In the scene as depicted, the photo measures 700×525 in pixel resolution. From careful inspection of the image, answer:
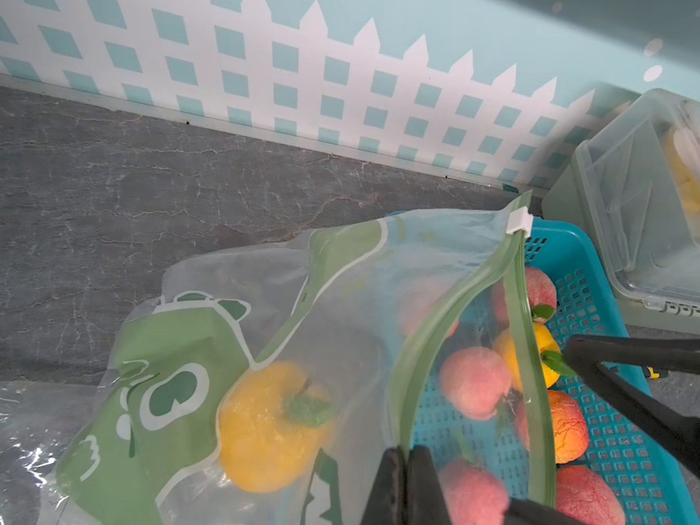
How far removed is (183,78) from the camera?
0.477 metres

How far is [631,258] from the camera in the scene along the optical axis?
13.68 inches

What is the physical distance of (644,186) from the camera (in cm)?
34.7

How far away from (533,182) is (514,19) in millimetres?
277

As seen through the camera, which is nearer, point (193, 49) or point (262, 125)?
point (193, 49)

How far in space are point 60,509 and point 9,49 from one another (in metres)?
0.461

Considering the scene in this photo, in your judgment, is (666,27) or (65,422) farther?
(666,27)

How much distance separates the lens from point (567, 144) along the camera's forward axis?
20.03 inches

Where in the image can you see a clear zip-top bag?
(159, 347)

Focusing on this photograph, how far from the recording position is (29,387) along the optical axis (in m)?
0.335

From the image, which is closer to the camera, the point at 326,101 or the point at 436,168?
the point at 326,101

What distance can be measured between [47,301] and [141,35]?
11.08 inches

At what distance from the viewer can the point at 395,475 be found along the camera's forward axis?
0.264 feet

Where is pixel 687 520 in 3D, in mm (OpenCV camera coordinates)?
(290, 209, 255)

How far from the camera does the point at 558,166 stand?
1.794ft

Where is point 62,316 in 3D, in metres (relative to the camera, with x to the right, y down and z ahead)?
(-0.255, 0.047, 0.363)

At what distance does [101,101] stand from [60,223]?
17.7 centimetres

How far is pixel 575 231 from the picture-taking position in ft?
1.242
